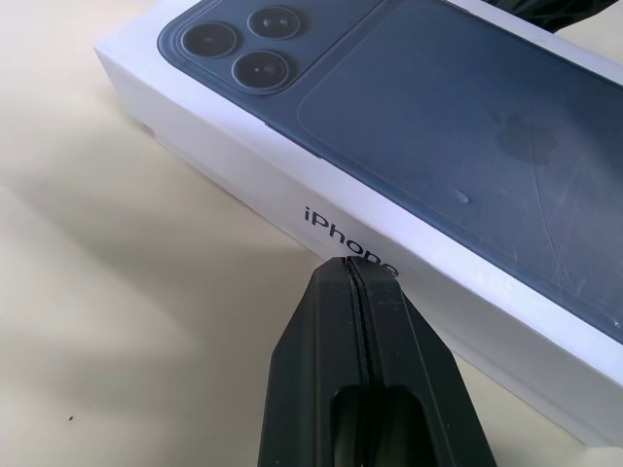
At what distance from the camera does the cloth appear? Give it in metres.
I can't see the cloth here.
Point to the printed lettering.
column 354, row 246
